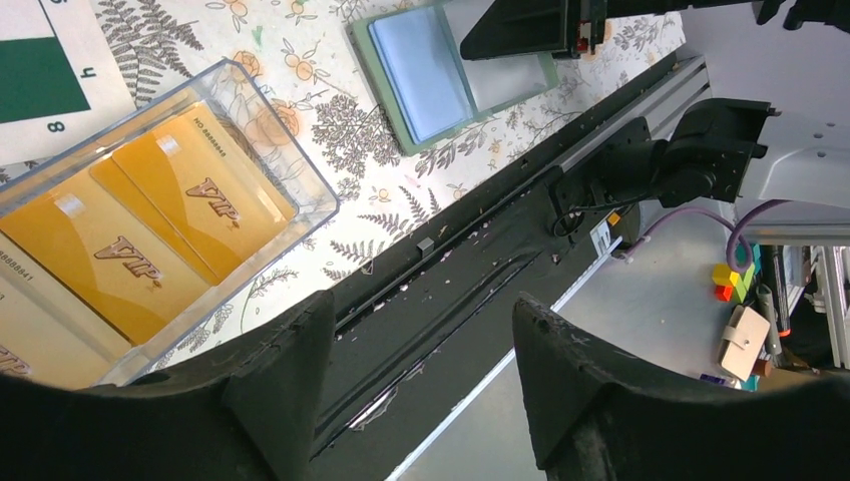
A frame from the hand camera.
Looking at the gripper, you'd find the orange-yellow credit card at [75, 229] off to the left in this shot.
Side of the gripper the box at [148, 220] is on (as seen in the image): left
